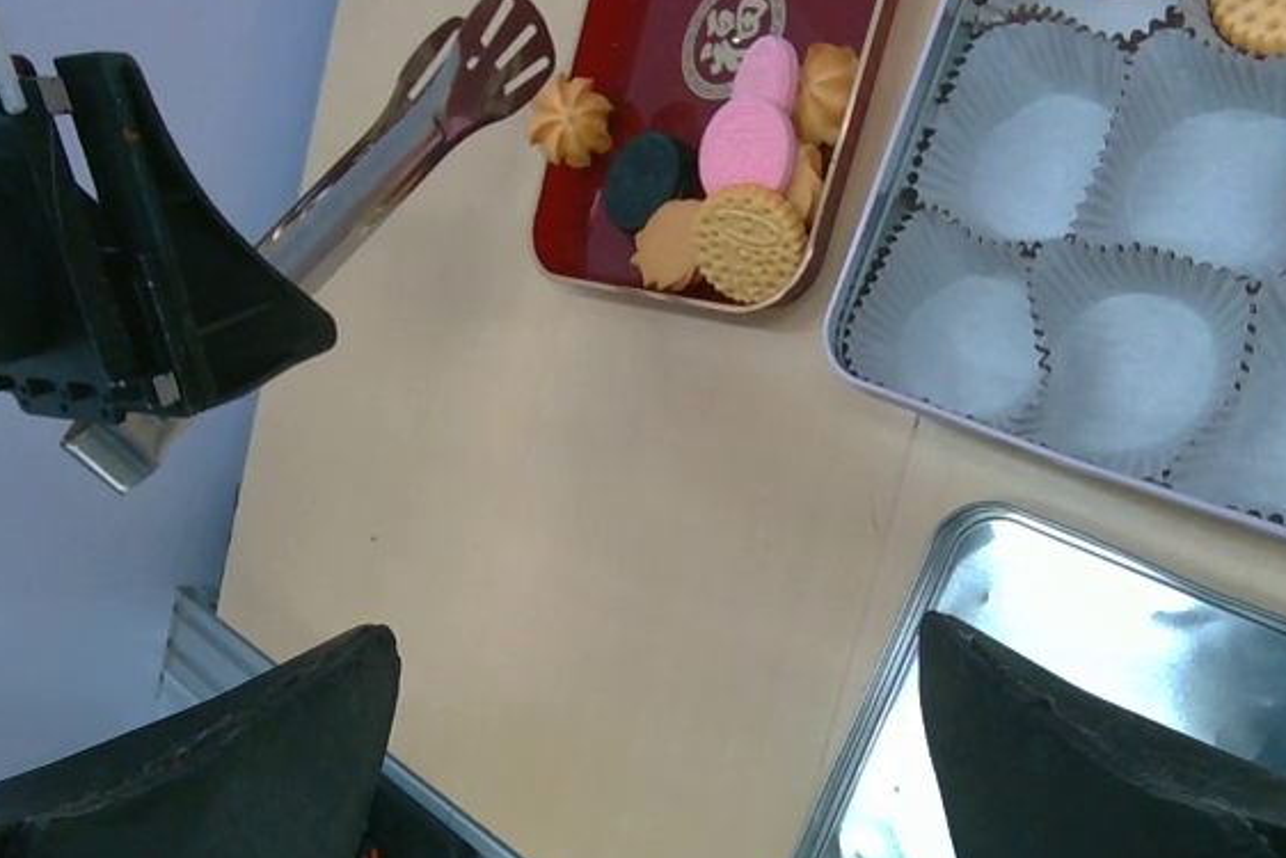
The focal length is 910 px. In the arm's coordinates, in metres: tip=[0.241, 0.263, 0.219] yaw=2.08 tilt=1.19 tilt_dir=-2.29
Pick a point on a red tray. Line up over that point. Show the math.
Red tray: at (664, 33)
Where the gripper would land: (1049, 665)
Offset right in the picture ≈ -0.142 m
Offset up in the picture ≈ 0.297 m
Picture right, in the arm's axes = (cos(yaw), sin(yaw)) = (cos(2.08), sin(2.08)) = (-0.487, 0.873)
Picture up, in the arm's axes = (-sin(yaw), cos(yaw)) = (-0.873, -0.487)
Move = offset right × picture right + offset up × picture up = -0.142 × (-0.487, 0.873) + 0.297 × (-0.873, -0.487) = (-0.190, -0.269) m
Target = tip + move = (0.241, 0.263) + (-0.190, -0.269) = (0.051, -0.006) m
Length of the move = √((-0.190)² + (-0.269)²) = 0.329 m
Lined up already (within 0.02 m)? 0.329 ≥ 0.02, so no
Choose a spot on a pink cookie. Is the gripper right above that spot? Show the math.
Pink cookie: at (751, 143)
Where the gripper would land: (1049, 665)
Offset right in the picture ≈ -0.079 m
Offset up in the picture ≈ 0.201 m
Picture right, in the arm's axes = (cos(yaw), sin(yaw)) = (cos(2.08), sin(2.08)) = (-0.487, 0.873)
Picture up, in the arm's axes = (-sin(yaw), cos(yaw)) = (-0.873, -0.487)
Move = offset right × picture right + offset up × picture up = -0.079 × (-0.487, 0.873) + 0.201 × (-0.873, -0.487) = (-0.137, -0.167) m
Target = tip + move = (0.241, 0.263) + (-0.137, -0.167) = (0.104, 0.096) m
Length of the move = √((-0.137)² + (-0.167)²) = 0.216 m
Lined up (within 0.02 m)? 0.216 ≥ 0.02, so no
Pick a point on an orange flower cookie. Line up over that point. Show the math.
Orange flower cookie: at (568, 129)
Where the gripper would land: (1049, 665)
Offset right in the picture ≈ -0.183 m
Offset up in the picture ≈ 0.255 m
Picture right, in the arm's axes = (cos(yaw), sin(yaw)) = (cos(2.08), sin(2.08)) = (-0.487, 0.873)
Picture up, in the arm's axes = (-sin(yaw), cos(yaw)) = (-0.873, -0.487)
Move = offset right × picture right + offset up × picture up = -0.183 × (-0.487, 0.873) + 0.255 × (-0.873, -0.487) = (-0.133, -0.284) m
Target = tip + move = (0.241, 0.263) + (-0.133, -0.284) = (0.108, -0.021) m
Length of the move = √((-0.133)² + (-0.284)²) = 0.314 m
Lined up already (within 0.02 m)? 0.314 ≥ 0.02, so no
